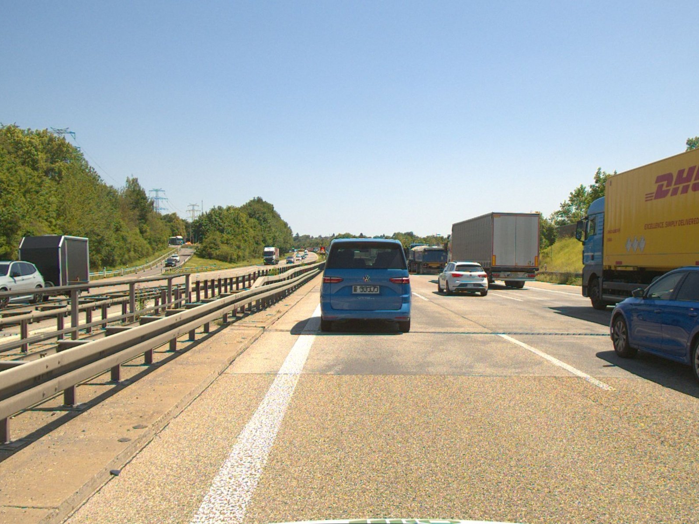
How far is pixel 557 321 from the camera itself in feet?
55.7

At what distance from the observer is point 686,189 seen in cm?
1653

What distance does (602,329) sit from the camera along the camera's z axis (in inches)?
598

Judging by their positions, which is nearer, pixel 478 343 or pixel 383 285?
pixel 478 343

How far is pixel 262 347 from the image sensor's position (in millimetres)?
11636

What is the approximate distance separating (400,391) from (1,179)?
2454 inches

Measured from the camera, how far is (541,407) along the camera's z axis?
284 inches

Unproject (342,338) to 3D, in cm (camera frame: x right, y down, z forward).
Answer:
(-13, 134, 1297)

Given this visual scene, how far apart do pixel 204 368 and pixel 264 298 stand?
13.0m

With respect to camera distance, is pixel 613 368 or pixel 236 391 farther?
pixel 613 368

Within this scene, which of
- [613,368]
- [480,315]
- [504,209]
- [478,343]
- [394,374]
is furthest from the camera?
[504,209]

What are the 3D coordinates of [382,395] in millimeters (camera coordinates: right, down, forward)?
(357, 1399, 7765)

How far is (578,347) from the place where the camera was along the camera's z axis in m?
12.0

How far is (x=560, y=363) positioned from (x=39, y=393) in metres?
7.38

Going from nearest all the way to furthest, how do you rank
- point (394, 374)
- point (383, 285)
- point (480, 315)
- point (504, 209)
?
point (394, 374), point (383, 285), point (480, 315), point (504, 209)

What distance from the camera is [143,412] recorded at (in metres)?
6.45

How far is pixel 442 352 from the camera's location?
11273 millimetres

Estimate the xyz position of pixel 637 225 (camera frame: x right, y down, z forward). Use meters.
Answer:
(7.98, -0.98, 19.36)

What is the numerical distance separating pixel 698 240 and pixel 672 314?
24.1ft

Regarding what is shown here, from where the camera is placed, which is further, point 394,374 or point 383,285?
point 383,285

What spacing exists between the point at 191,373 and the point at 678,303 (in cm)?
646

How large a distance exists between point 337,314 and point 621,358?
5372 millimetres

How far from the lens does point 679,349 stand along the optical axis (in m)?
9.31
